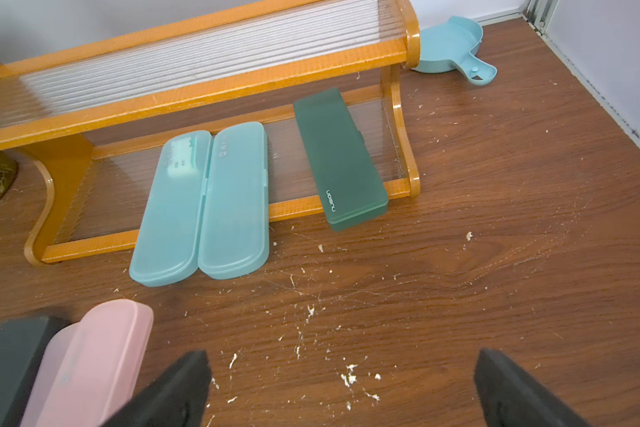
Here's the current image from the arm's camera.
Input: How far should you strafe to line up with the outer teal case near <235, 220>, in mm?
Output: From here, 113 millimeters left.
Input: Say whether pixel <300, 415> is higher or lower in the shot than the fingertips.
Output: Pixel <300, 415> is lower in the shot.
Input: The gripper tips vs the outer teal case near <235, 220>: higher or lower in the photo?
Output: The gripper tips are lower in the photo.
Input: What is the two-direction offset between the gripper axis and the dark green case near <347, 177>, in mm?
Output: You'd move 19 millimeters right and 39 millimeters down.
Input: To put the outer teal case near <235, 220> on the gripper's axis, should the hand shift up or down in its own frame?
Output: Move the gripper down.
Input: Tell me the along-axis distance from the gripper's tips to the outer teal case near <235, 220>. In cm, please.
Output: Roughly 23.4 centimeters ahead of the tips.
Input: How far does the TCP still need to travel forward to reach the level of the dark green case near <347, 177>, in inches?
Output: 10.0 inches or so.
